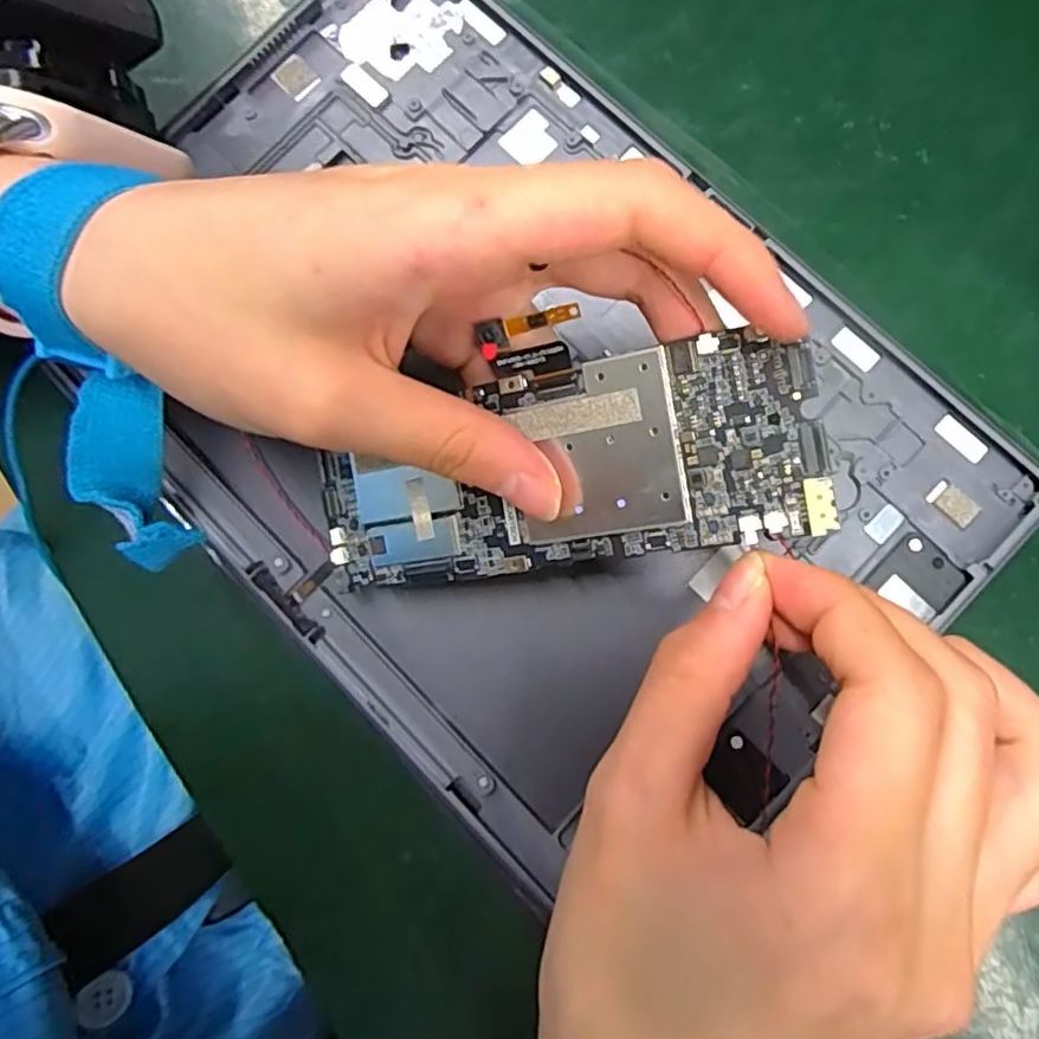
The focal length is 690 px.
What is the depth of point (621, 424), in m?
0.156
